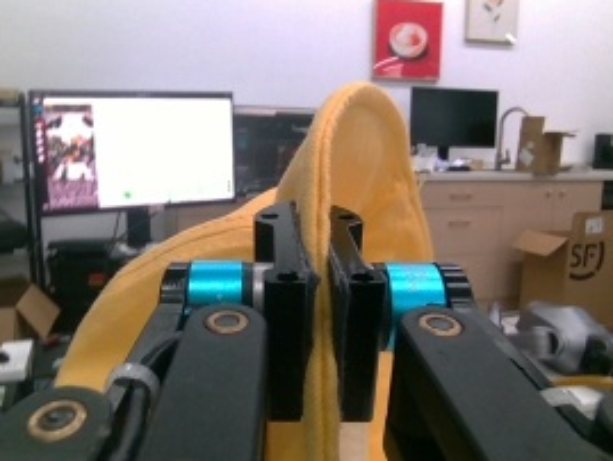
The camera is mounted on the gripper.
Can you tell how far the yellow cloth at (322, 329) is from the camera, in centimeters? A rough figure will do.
~9 cm
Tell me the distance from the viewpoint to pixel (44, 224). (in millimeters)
~2623 mm
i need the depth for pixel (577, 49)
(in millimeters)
~3700 mm
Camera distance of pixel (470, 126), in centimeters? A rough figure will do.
~331 cm
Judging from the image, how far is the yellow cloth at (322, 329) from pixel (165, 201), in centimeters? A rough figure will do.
~151 cm
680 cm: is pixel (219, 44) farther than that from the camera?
No
